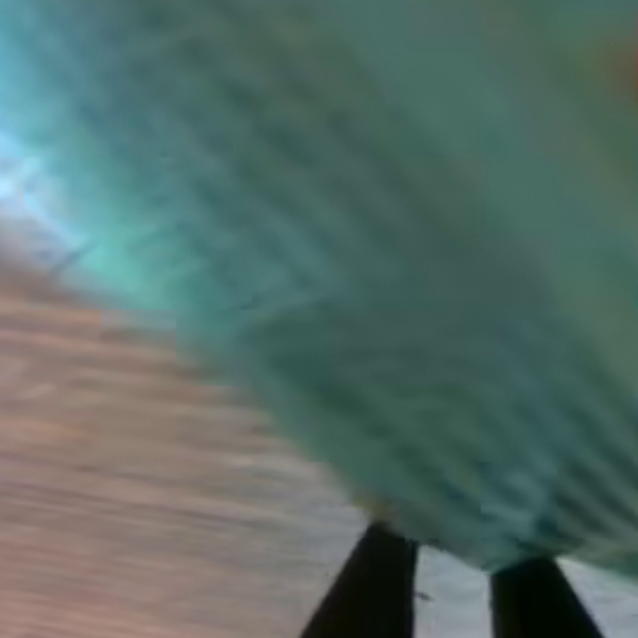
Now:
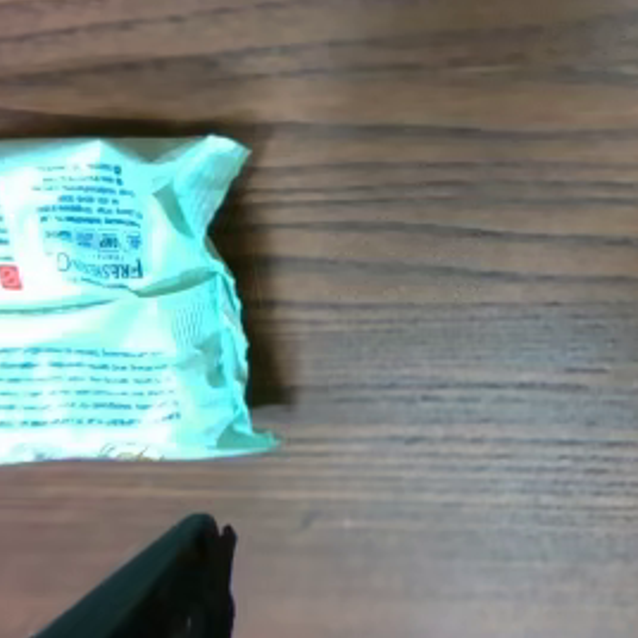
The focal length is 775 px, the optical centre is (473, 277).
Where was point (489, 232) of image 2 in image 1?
out of view
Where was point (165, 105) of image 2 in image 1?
out of view
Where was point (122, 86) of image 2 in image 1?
out of view
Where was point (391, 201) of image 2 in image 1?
out of view
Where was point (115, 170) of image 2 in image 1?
out of view
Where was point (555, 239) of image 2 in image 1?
out of view
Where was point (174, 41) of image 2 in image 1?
out of view
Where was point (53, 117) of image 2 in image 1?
out of view
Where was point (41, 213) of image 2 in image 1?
out of view
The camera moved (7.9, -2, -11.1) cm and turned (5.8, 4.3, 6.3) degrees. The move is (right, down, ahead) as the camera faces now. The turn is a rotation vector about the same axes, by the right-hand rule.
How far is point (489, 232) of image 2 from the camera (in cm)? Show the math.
Same point in image 1: out of view, so can't triangulate
Depth by eye ≈ 16.9 cm
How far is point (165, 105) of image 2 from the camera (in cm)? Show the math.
Same point in image 1: out of view, so can't triangulate
Depth by eye ≈ 15.9 cm
